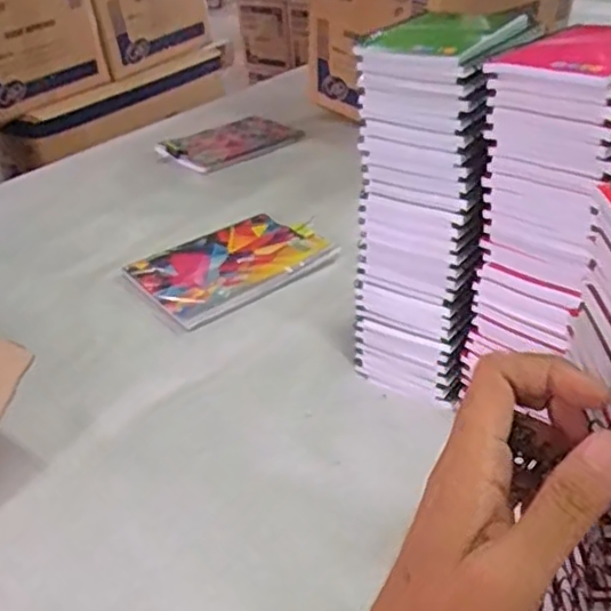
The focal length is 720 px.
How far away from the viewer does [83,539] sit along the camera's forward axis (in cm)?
50.4

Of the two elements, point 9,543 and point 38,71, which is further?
point 38,71

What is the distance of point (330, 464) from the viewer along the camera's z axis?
1.855ft

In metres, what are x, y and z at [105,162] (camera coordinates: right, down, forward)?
(-0.291, -0.208, 1.033)

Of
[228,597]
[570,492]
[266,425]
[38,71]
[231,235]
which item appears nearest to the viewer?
[570,492]

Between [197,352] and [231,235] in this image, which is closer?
[197,352]

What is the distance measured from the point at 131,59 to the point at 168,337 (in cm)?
73.5

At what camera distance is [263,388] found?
2.067ft

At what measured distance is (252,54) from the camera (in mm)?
2373

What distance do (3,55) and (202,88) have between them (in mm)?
395

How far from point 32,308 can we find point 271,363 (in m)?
0.274

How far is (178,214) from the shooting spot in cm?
91.9

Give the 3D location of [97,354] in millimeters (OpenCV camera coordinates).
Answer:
(-198, 47, 677)

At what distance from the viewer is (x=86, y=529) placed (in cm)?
51.1

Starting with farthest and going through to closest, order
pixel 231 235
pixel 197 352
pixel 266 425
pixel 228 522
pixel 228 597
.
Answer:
pixel 231 235 > pixel 197 352 > pixel 266 425 > pixel 228 522 > pixel 228 597

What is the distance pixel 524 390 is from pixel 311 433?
34.1 cm

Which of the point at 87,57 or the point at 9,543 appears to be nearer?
the point at 9,543

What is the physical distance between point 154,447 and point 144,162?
55.9 cm

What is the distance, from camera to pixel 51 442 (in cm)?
58.4

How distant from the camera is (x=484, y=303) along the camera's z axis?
1.768 ft

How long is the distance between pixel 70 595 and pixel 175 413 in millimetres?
172

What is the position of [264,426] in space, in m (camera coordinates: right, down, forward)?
(-0.034, 0.101, 0.595)

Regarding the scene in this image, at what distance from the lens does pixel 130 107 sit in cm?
128.7
